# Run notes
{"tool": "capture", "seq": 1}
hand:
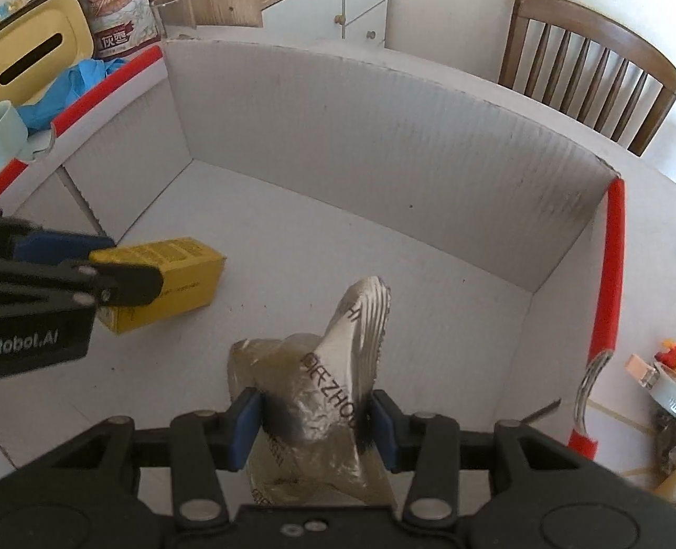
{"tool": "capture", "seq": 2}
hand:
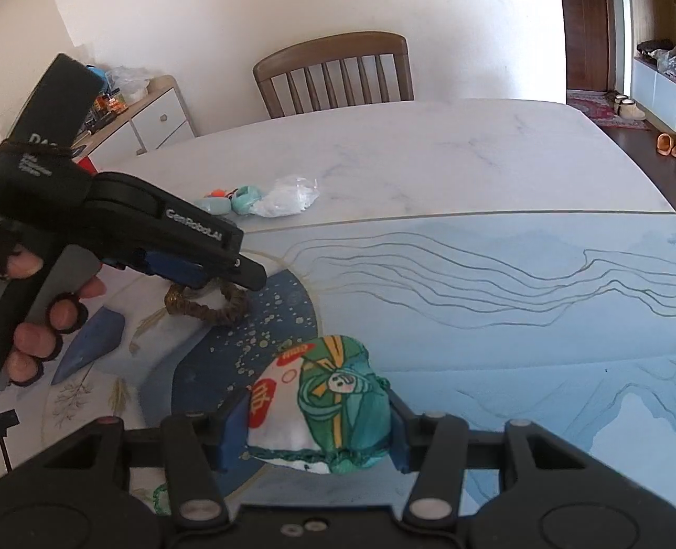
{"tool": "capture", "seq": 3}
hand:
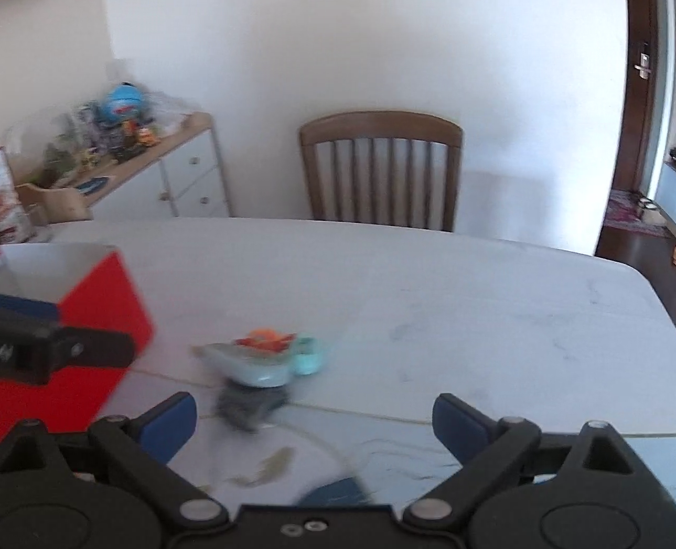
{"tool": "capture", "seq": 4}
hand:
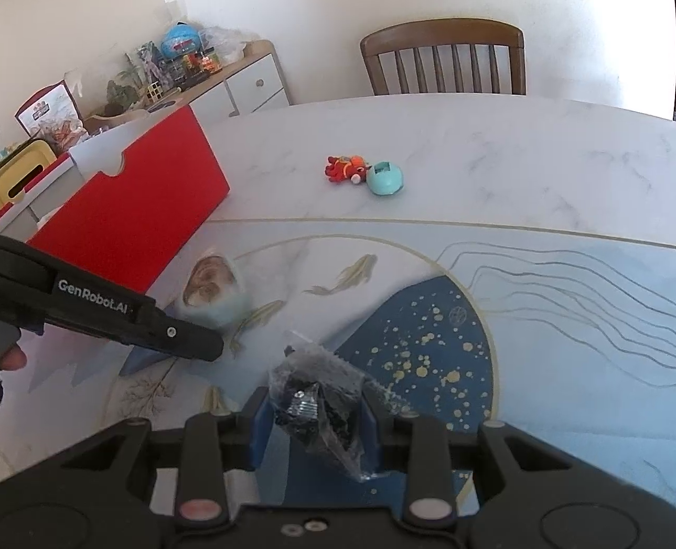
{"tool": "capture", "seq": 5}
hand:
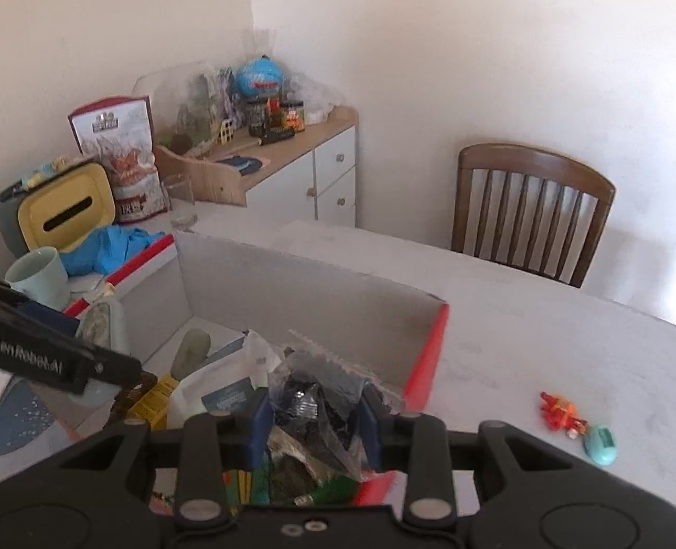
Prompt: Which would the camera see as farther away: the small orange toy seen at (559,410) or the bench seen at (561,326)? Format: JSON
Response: {"estimate": "bench"}

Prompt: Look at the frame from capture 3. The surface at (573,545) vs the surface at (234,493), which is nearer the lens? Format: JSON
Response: {"estimate": "surface at (573,545)"}

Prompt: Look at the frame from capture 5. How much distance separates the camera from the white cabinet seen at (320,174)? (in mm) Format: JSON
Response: {"estimate_mm": 982}

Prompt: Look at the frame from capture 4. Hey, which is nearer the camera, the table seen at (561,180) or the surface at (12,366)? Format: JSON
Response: {"estimate": "surface at (12,366)"}

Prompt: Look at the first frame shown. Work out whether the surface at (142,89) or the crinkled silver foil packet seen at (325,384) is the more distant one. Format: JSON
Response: {"estimate": "surface at (142,89)"}

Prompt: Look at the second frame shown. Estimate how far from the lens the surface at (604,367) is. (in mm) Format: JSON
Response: {"estimate_mm": 184}

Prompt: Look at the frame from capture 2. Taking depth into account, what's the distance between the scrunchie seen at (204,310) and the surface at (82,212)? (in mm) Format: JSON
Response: {"estimate_mm": 140}

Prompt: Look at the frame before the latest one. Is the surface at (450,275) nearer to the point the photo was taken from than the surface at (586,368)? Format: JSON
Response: {"estimate": false}

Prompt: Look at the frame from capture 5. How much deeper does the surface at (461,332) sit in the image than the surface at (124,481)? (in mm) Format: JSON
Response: {"estimate_mm": 354}

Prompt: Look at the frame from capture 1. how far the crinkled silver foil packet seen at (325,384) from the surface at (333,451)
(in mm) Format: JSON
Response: {"estimate_mm": 23}

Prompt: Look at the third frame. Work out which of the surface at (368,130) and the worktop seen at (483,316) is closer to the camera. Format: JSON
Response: {"estimate": "worktop seen at (483,316)"}

